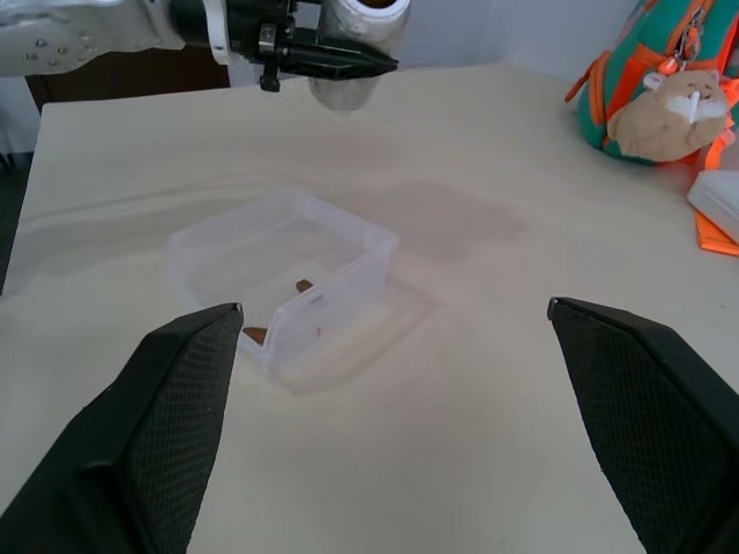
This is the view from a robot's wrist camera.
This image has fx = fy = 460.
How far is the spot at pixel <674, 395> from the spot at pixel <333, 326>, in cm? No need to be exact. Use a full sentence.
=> The direct distance between the spot at pixel <674, 395> and the spot at pixel <333, 326> works out to 24cm.
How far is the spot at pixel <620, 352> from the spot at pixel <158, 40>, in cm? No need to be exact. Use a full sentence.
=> The direct distance between the spot at pixel <620, 352> and the spot at pixel <158, 40> works out to 31cm.
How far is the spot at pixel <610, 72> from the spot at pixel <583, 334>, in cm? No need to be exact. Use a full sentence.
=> The direct distance between the spot at pixel <610, 72> and the spot at pixel <583, 334> works out to 55cm.
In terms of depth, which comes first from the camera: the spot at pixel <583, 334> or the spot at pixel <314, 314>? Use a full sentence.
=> In the comparison between the spot at pixel <583, 334> and the spot at pixel <314, 314>, the closer to the camera is the spot at pixel <583, 334>.
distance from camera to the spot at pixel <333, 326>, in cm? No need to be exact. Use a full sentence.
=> Seen from the camera, the spot at pixel <333, 326> lies at a depth of 29cm.
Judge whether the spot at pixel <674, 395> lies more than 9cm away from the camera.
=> no
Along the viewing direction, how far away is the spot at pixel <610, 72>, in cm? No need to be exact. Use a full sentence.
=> From the viewpoint of this photo, the spot at pixel <610, 72> is 52cm away.
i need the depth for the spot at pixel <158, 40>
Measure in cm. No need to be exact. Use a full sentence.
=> The range from the camera to the spot at pixel <158, 40> is 28cm.
